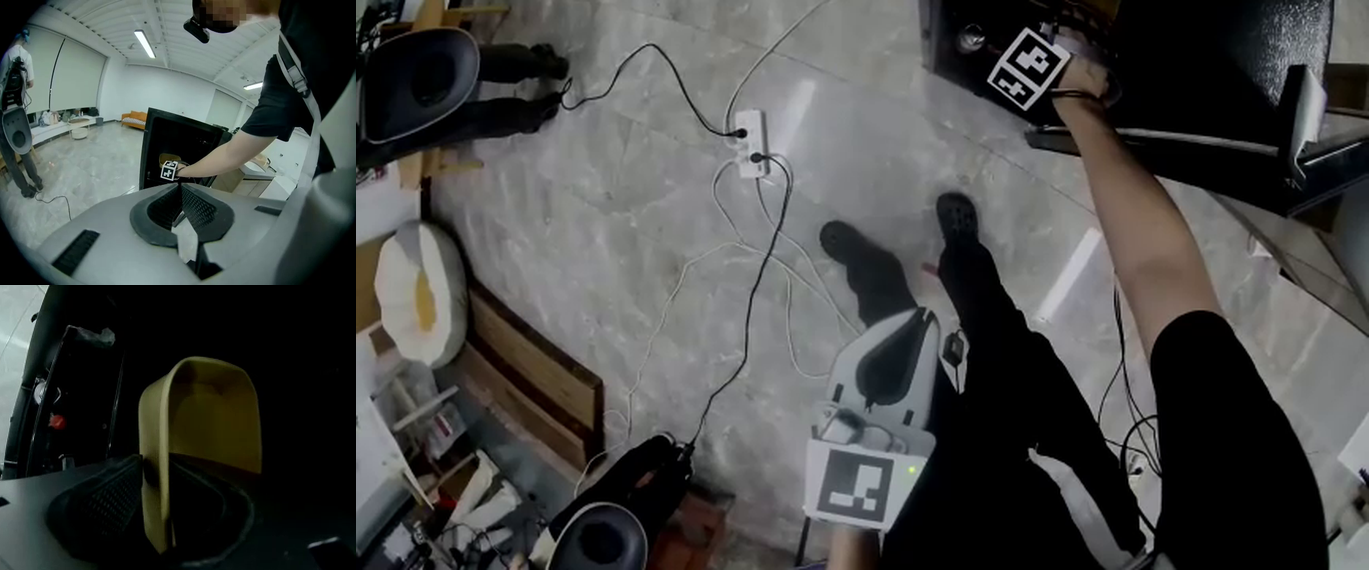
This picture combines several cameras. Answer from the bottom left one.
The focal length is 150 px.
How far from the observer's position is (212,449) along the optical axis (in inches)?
5.94

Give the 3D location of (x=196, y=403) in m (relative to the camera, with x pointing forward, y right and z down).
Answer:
(0.141, 0.017, -0.021)

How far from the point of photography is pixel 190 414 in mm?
142

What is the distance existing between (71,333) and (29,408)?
46.1 centimetres

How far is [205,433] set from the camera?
14.9cm

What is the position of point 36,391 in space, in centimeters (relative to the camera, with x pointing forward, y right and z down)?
(27.5, -33.4, -6.1)

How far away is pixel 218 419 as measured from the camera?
0.485ft

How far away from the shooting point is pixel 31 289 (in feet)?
1.154

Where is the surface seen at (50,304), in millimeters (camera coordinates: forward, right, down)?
(97, -138, -123)

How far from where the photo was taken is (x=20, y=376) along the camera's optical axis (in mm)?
442

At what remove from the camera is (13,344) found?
1.253 ft

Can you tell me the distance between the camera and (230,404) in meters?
0.144

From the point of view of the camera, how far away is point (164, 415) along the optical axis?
9.8 centimetres
